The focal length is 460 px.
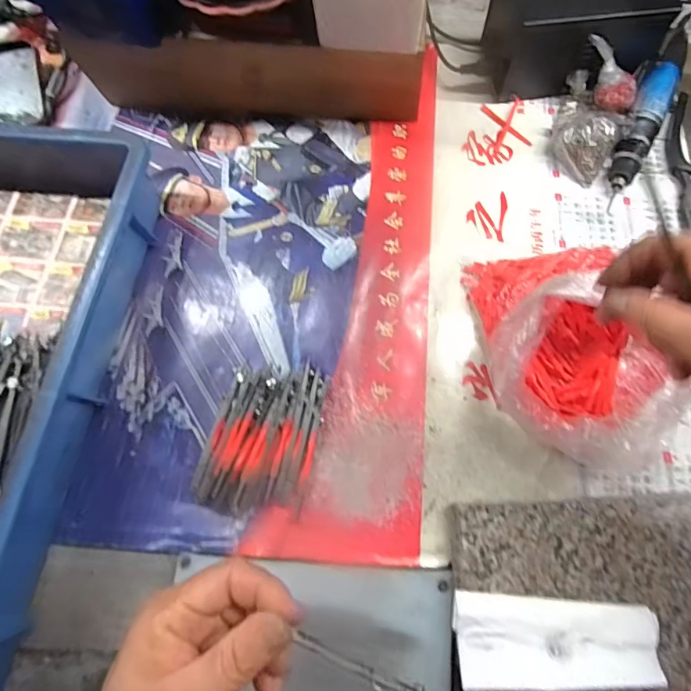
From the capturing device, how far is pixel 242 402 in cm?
40.1

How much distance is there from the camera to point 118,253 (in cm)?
38.5

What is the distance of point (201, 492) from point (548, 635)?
0.876ft

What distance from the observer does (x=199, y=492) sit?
0.396 metres

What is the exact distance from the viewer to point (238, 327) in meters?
0.428

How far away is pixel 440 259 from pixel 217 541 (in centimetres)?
29.2

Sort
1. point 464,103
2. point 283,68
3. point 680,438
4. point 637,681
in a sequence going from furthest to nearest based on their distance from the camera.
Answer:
point 464,103, point 283,68, point 680,438, point 637,681

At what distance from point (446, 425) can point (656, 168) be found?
0.351 m

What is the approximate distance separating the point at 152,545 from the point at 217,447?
0.079 m

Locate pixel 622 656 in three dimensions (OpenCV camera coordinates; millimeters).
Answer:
(184, 199, 319)

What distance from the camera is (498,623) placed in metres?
0.336

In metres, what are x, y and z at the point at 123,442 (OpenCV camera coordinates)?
(-0.174, 0.071, 0.413)

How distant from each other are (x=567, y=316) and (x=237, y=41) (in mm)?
386

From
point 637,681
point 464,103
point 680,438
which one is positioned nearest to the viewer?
point 637,681

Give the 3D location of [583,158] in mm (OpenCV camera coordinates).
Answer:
(238, -187, 407)

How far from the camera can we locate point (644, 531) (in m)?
0.338

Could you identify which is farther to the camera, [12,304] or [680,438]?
[12,304]

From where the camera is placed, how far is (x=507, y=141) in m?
0.442

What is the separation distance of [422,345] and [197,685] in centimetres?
26.0

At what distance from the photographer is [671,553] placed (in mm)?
334

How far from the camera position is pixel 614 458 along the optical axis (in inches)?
13.09

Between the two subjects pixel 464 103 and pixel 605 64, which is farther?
pixel 464 103
